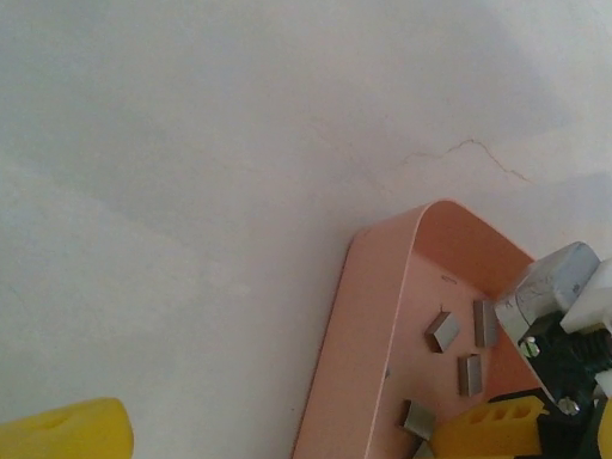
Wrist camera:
Left/right offset of the pink tray seen at (434, 257) with respect to the end effector?
A: right: 0.036m B: left: 0.036m
-> A: right: 0.036m
if the hand moves 0.05m straight ahead, does it still fall short of the pink tray seen at (434, 257)
A: Yes B: No
-> A: Yes
